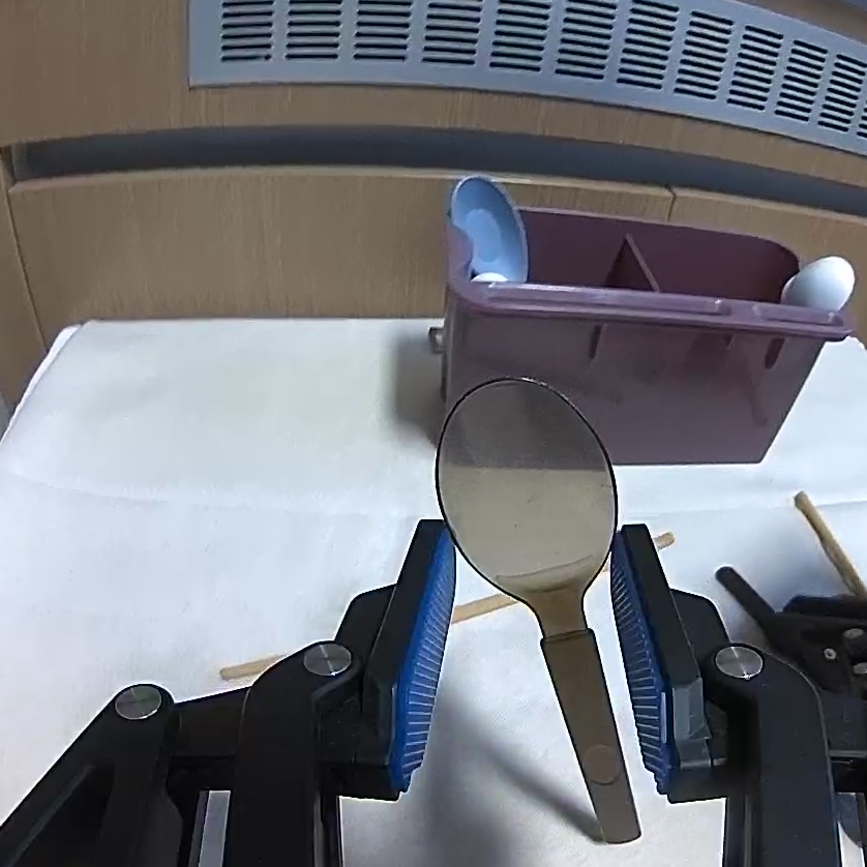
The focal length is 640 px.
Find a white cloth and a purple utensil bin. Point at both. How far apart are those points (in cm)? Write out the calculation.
White cloth: at (184, 503), depth ≈ 25.0 cm
Purple utensil bin: at (667, 330), depth ≈ 26.5 cm
Gap in the image plane ≈ 22.6 cm
Depth gap = 26.5 - 25.0 = 1.5 cm
Straight-line distance = √(gap in the image plane² + depth gap²) = √(22.6² + 1.5²) = 22.6 cm
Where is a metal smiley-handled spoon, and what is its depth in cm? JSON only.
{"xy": [524, 475], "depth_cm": 12.7}
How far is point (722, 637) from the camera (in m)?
0.086
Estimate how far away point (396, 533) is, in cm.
26.5
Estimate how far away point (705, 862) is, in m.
0.164
